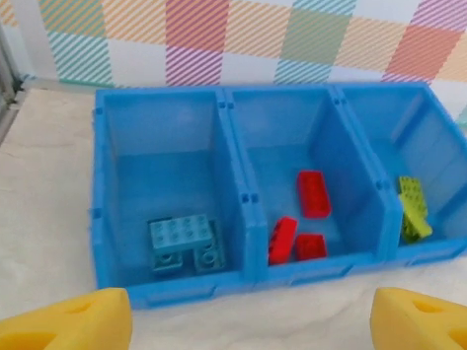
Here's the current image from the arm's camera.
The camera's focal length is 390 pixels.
> To put a marker next to the red lego seen at (x=311, y=187) on the side farthest from the light blue lego seen at (x=182, y=234), should it go on the left or right of the red lego seen at (x=311, y=187) in the photo?
Right.
> Would the right arm have the shorter reach to the red lego seen at (x=311, y=187), if arms stood at the photo's left and right edges?
Yes.
